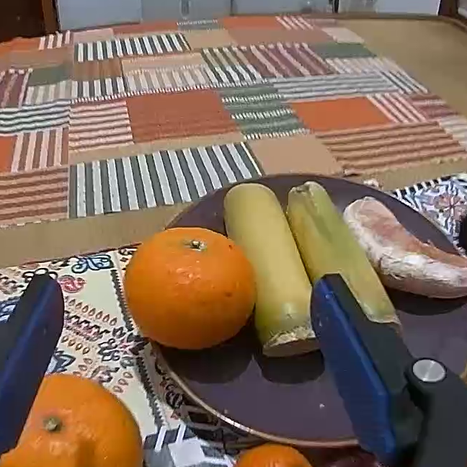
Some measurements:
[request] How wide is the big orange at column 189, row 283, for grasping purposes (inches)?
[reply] 2.4 in
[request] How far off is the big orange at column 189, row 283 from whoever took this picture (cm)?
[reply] 18.9 cm
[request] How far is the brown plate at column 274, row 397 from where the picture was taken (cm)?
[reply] 19.1 cm
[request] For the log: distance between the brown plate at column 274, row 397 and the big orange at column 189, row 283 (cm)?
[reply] 7.3 cm
